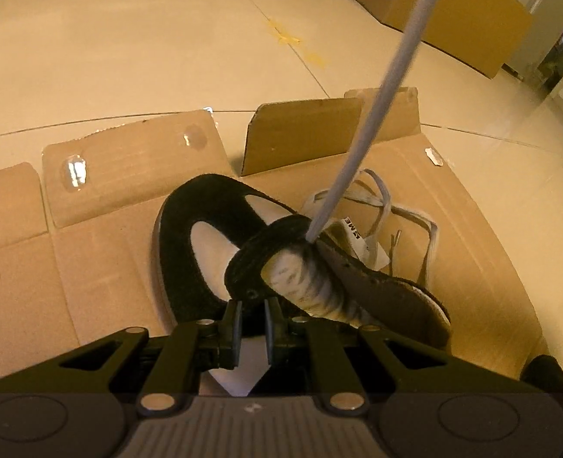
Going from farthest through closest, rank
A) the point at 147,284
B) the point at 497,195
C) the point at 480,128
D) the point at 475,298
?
the point at 480,128 > the point at 497,195 > the point at 475,298 > the point at 147,284

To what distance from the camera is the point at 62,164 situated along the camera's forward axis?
0.641 feet

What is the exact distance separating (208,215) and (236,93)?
199 mm

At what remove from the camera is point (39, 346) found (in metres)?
0.146

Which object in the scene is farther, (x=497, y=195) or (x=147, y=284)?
(x=497, y=195)

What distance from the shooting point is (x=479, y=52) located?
2.659 ft

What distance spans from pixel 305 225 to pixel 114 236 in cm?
13.1

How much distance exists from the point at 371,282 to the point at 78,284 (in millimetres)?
177

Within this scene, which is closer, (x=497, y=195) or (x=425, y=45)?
(x=497, y=195)

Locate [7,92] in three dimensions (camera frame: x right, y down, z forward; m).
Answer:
(-0.298, -0.155, 0.235)

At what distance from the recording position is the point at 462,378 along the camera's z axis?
0.205ft

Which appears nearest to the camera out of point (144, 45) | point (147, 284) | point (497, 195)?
point (147, 284)

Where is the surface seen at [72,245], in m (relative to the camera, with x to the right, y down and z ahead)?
(-0.143, 0.011, 0.187)

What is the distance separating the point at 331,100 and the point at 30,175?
0.837ft

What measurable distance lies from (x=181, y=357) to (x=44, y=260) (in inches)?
6.50

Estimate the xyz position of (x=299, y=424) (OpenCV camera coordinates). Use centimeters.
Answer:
(0.4, 3.6, 5.2)

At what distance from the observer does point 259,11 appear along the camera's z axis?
50.4 cm

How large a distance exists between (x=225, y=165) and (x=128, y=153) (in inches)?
3.14

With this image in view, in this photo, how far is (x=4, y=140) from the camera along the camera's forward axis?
209 millimetres

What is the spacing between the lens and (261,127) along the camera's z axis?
24.0 centimetres

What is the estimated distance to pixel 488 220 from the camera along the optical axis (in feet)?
1.257

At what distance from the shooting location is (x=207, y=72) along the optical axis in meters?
0.343

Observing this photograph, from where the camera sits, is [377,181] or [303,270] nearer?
[303,270]
